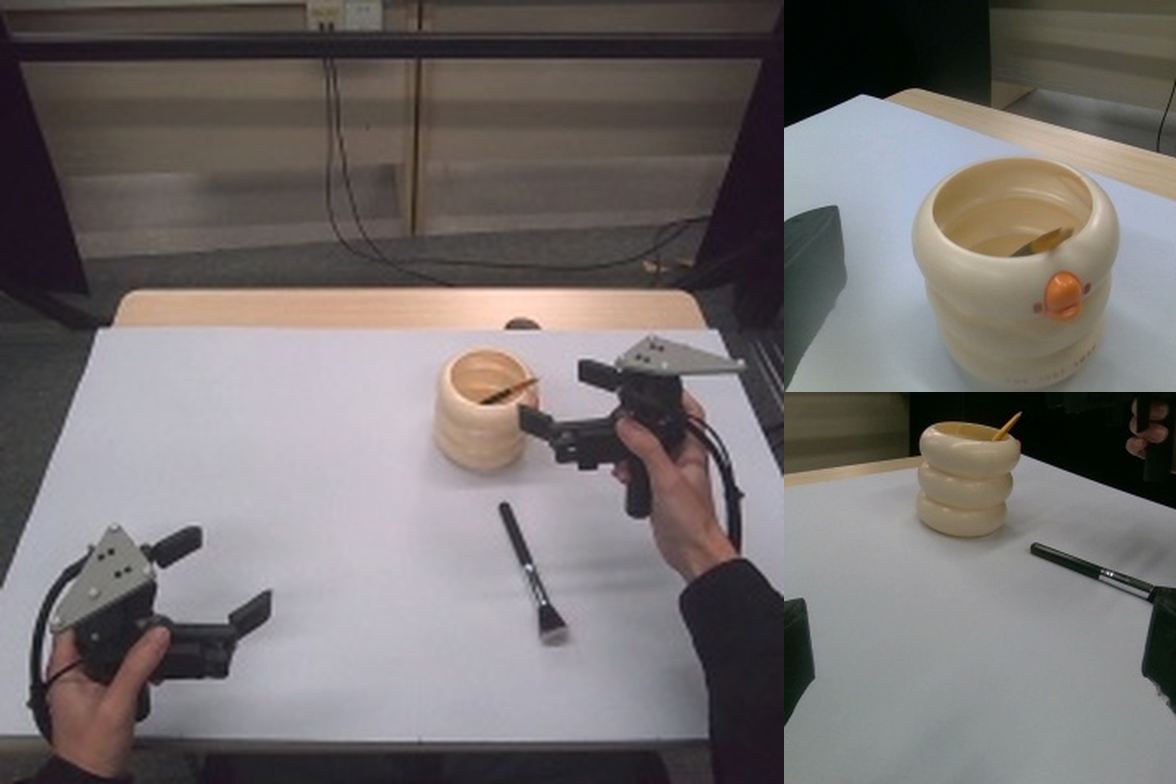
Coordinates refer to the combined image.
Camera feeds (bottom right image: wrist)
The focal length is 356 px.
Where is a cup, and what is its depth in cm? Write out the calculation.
Location: (969, 479)
Edges: (918, 477), (1011, 482)
Size in the image = √((1011 − 918)² + (482 − 477)²) = 93 px
Actual size ≈ 9.5 cm
Distance from the camera = focal length × actual size / size in the image = 356 × 9.5 / 93 = 36.4 cm
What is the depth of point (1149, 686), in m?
0.236
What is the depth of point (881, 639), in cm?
24.5
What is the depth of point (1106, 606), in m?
0.306
